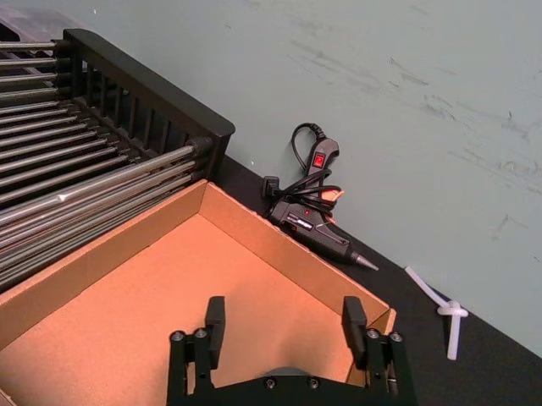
> Checking: how far is the spot at (x=292, y=121) from my camera right now? Write numbers in words.
Thirty-six centimetres.
> Who's closer to the camera, the spot at (x=221, y=198) or the spot at (x=199, y=30)?
The spot at (x=221, y=198).
> Next, the distance between the spot at (x=240, y=45) and the spot at (x=221, y=198). Write numbers in words.
Eighteen centimetres.
> Depth estimate for the spot at (x=365, y=254), please. Write numbers in words.
Thirty-seven centimetres.
> camera to the spot at (x=240, y=45) longer than camera to the spot at (x=428, y=19)? (Y/N)
Y.
